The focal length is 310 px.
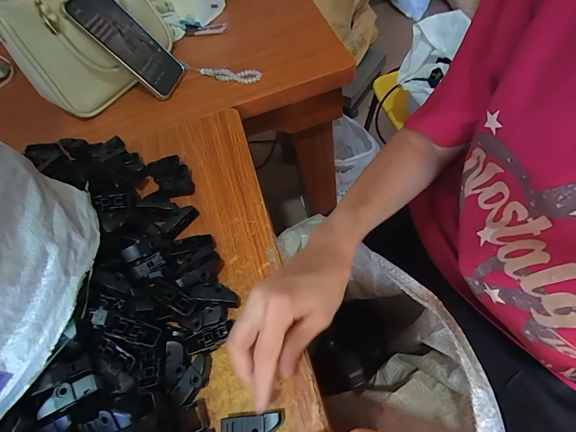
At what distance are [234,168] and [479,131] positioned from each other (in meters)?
0.280

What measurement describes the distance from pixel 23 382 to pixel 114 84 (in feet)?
1.482

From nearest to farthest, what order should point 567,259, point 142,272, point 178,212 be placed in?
point 567,259, point 142,272, point 178,212

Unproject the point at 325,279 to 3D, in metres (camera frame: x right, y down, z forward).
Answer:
(0.029, 0.050, 0.244)

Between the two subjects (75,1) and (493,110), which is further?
(75,1)

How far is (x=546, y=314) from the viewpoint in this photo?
0.738 feet

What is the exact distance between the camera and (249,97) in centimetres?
48.6

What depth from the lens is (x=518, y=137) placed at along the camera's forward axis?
0.225 m

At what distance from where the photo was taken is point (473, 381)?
0.936 feet

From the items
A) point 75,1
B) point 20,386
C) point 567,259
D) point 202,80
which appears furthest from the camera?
point 202,80

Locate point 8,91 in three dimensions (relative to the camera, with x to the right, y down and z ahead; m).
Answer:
(-0.572, -0.254, 0.639)

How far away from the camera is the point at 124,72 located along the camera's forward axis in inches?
20.16

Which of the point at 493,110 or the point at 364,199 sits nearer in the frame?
the point at 493,110

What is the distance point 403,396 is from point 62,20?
0.659 m

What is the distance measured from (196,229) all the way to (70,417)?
8.03 inches

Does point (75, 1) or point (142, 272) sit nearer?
point (142, 272)

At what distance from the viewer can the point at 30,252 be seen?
0.250 m

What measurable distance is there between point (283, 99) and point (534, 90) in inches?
13.87

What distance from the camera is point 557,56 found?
7.65 inches

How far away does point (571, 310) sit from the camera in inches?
8.01

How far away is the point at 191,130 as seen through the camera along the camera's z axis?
1.517 feet

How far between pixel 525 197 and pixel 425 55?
0.586 metres

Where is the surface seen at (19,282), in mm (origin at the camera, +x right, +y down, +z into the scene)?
(-204, 50, 237)
